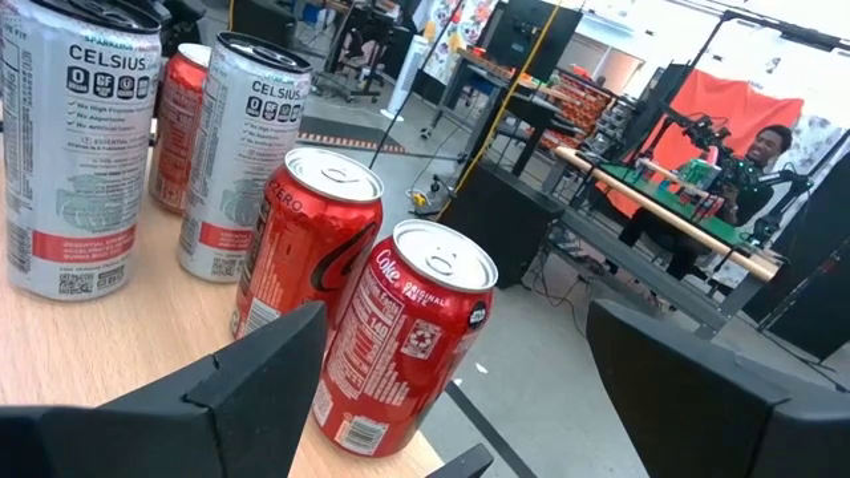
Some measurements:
[request] Which side of the fingers is the Coke can at [187, 65] on, and how far over? Tell me briefly.
[reply] From here, 17.9 centimeters left.
[request] Is 12 centimeters more than the distance from the fingertips to the red can at [417, 310]? Yes or no?
[reply] yes
[request] sideways + vertical offset from gripper axis to the silver can at [81, 45]
Tell me briefly.
[reply] About 14.4 centimeters left and 6.9 centimeters up.
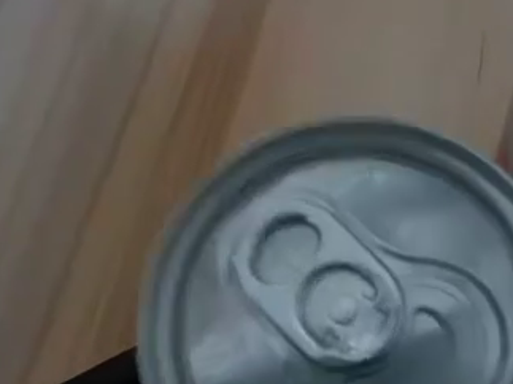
[request] Which side of the fingers is the silver can at [359, 321] on, and how far over? Tell me briefly.
[reply] From here, 0.5 centimeters left.
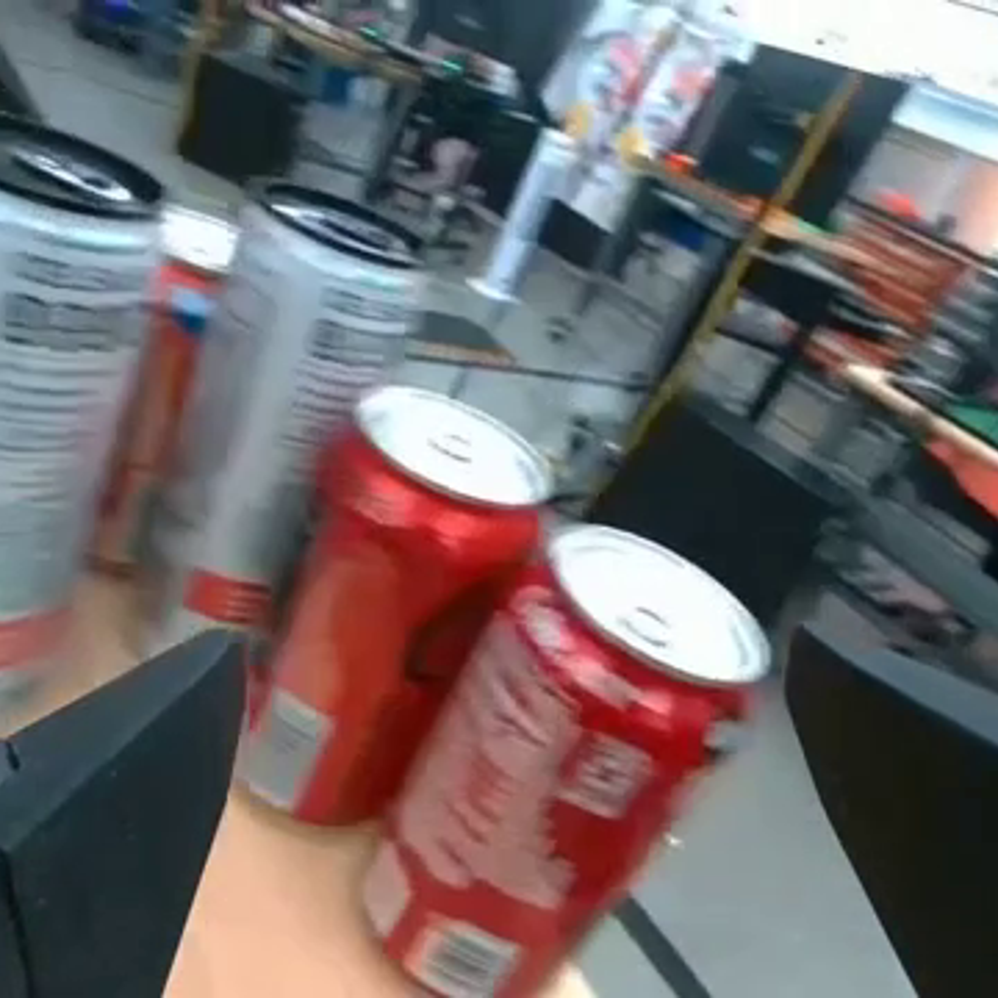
[request] Which side of the fingers is the red can at [594, 716] on, and how far over? Tell me briefly.
[reply] From here, 2.1 centimeters right.
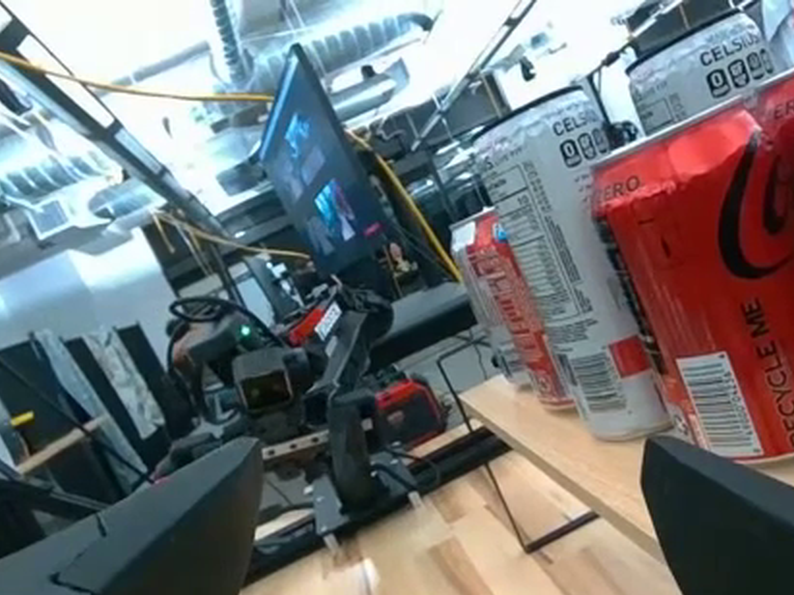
[request] Which side of the fingers is the Coke can at [541, 147] on, and how far over? Tell me briefly.
[reply] From here, 4.5 centimeters right.
